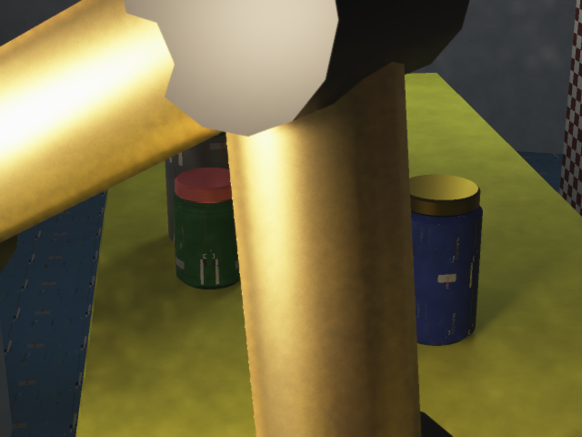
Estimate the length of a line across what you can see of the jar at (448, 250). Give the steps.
Actual size ~ 14.5 cm
Edge pixels: (445, 175), (452, 343)
Apparent size = sqrt((452 - 445)**2 + (343 - 175)**2) = 168 px
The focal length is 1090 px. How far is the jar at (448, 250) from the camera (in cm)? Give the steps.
Depth = focal length * actual size / apparent size = 1090 * 14.5 / 168 = 94.1 cm
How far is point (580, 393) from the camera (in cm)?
86.7
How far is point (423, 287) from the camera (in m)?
0.920
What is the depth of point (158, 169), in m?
1.391
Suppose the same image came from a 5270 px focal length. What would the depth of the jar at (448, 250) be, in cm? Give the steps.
Depth = focal length * actual size / apparent size = 5270 * 14.5 / 168 = 454.9 cm
